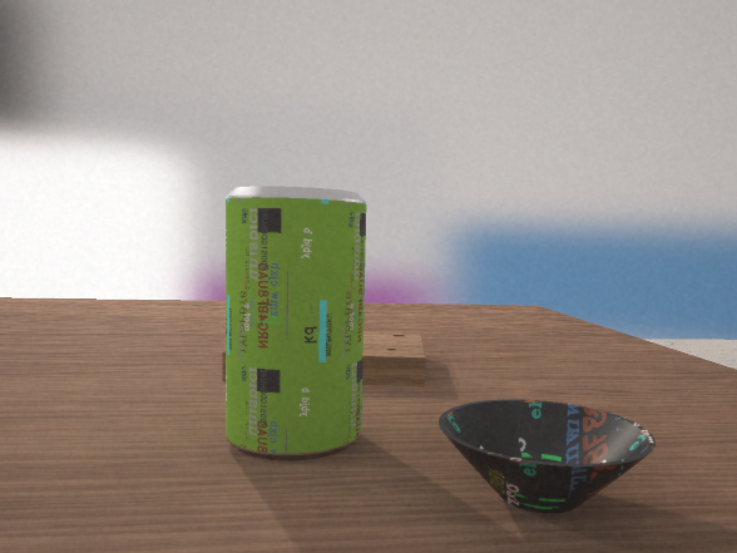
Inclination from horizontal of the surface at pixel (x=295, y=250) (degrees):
90 deg
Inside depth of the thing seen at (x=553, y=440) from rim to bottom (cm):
2.1 cm
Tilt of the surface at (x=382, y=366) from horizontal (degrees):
90 deg
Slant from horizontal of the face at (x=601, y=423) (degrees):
50 deg
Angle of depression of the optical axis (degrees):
4 deg
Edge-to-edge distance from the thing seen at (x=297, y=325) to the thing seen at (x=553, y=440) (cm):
4.9 cm
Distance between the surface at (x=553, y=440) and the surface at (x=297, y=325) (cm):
12.3 cm
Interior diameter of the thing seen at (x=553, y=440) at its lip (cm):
7.8 cm
